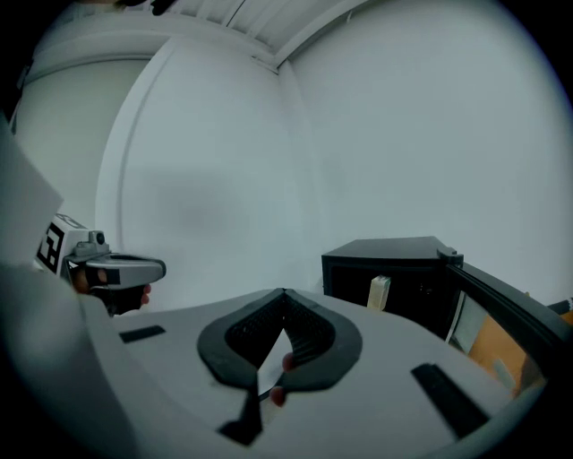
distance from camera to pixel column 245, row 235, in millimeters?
approx. 636 mm
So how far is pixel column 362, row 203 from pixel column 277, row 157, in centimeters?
approx. 57.3 cm
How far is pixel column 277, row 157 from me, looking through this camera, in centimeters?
approx. 80.7 cm
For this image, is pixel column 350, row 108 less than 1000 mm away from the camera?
yes
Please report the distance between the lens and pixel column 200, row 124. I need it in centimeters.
approx. 50.3 cm
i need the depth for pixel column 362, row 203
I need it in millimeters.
approx. 634 mm
